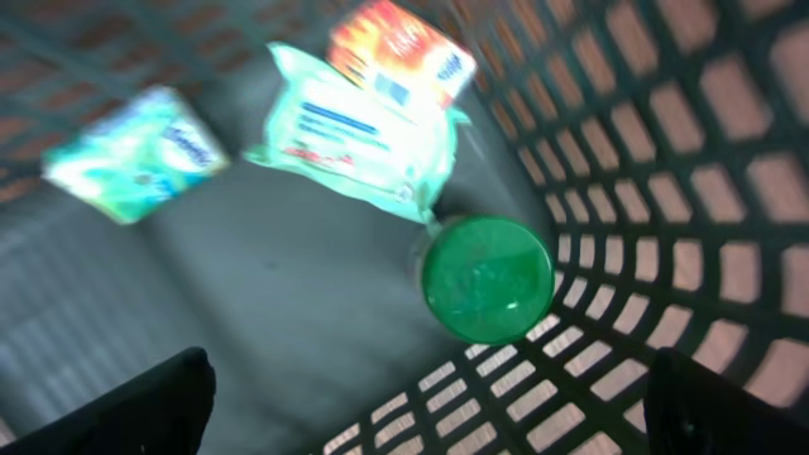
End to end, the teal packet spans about 0.078 m.
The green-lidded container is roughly 0.065 m across.
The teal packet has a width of 0.052 m.
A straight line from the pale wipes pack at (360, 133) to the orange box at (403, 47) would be 0.055 m long.
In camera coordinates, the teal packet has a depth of 0.214 m.
